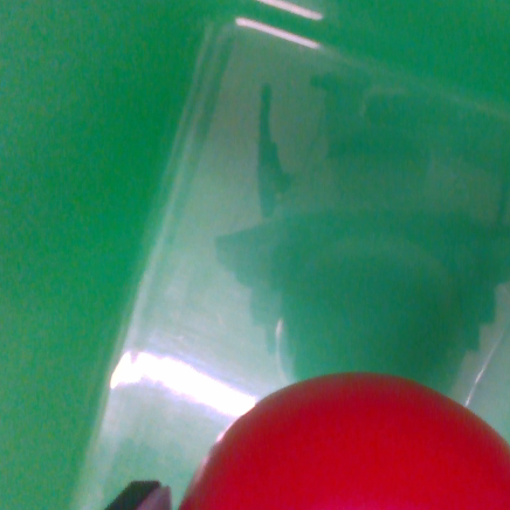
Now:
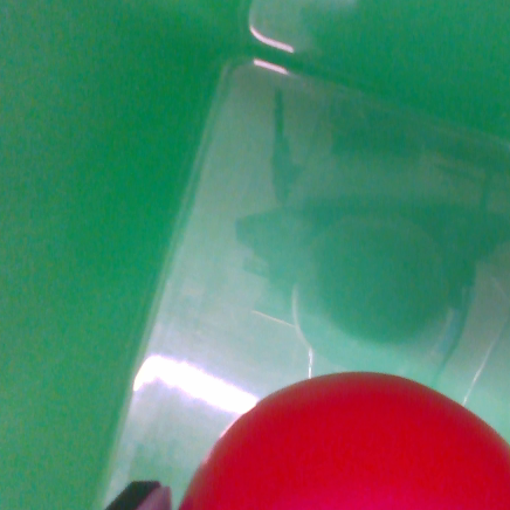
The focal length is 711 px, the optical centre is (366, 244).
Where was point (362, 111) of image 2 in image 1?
[367, 80]
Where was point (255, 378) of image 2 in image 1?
[246, 388]
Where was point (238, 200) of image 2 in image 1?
[225, 184]
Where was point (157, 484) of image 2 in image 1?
on the gripper
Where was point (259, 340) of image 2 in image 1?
[250, 345]
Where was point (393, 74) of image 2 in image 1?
[404, 36]
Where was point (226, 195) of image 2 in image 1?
[211, 179]
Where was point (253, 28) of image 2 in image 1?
out of view
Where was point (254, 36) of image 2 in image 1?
out of view
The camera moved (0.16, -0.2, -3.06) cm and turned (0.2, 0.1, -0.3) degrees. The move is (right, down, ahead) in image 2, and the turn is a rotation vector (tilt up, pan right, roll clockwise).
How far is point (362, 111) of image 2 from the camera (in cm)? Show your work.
In image 1: (367, 80)
Lens distortion: small
Without the rotation = (367, 80) rotated by (-0.2, -0.1, 0.3) degrees = (367, 83)
Shift in y = 83 - 111 = -28 px
Pixels from centre = 83 - 244 = -161 px
Depth = (focal length × move down - pixels from centre × move ahead) / shift = (711 × (-0.2) - (-161) × (-3.06)) / (-28) = (-142.2 - 492.66) / (-28) = -634.86 / (-28) = 22.7 cm
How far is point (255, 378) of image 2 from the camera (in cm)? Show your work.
In image 1: (246, 388)
Lens distortion: small
Without the rotation = (246, 388) rotated by (-0.2, -0.1, 0.3) degrees = (244, 390)
Shift in y = 390 - 378 = 12 px
Pixels from centre = 390 - 244 = 146 px
Depth = (focal length × move down - pixels from centre × move ahead) / shift = (711 × (-0.2) - 146 × (-3.06)) / 12 = (-142.2 - (-446.76)) / 12 = 304.56 / 12 = 25.4 cm
